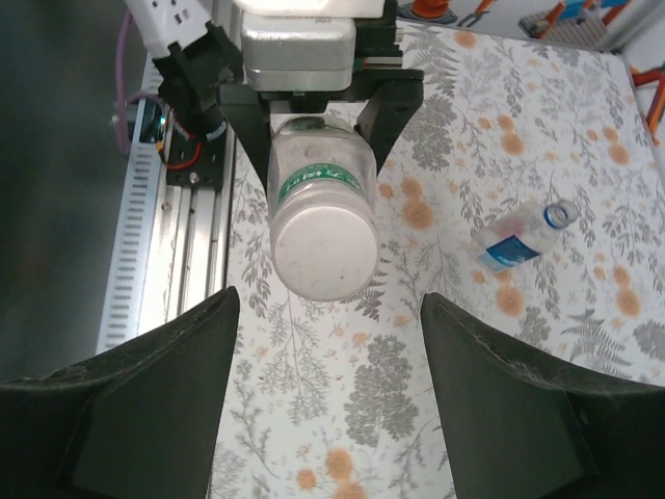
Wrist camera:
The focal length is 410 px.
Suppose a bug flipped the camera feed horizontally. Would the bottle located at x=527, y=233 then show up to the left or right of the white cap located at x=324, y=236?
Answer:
left
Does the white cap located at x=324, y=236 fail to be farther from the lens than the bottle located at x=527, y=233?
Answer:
yes
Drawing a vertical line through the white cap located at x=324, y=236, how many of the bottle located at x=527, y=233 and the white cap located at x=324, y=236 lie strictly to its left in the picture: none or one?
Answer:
none
